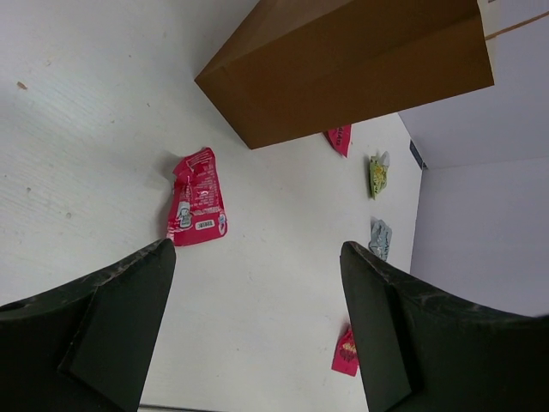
Which object has the greater depth, the spot at pixel (144, 160) or the spot at pixel (449, 40)?
1) the spot at pixel (144, 160) 2) the spot at pixel (449, 40)
1
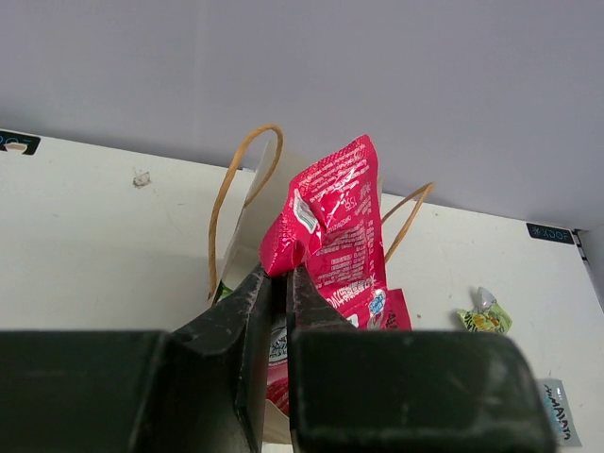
Which object has the greater depth, the spot at pixel (470, 242) or the spot at pixel (70, 18)?
1) the spot at pixel (70, 18) 2) the spot at pixel (470, 242)
2
